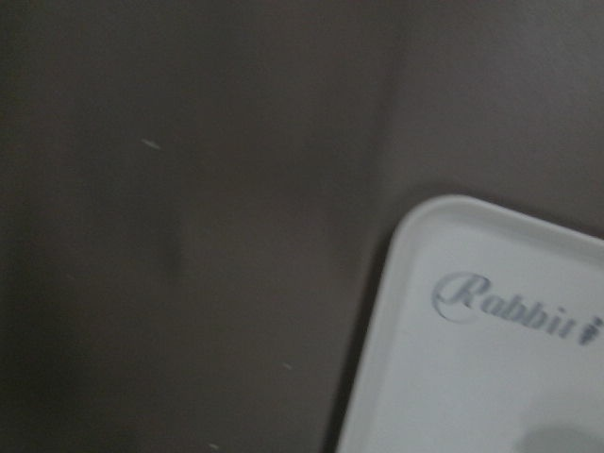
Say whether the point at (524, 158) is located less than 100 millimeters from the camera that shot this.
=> No.
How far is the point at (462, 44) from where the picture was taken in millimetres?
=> 235
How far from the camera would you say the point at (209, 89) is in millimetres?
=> 243
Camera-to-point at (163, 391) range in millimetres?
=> 246
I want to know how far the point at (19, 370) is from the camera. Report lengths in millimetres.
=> 251
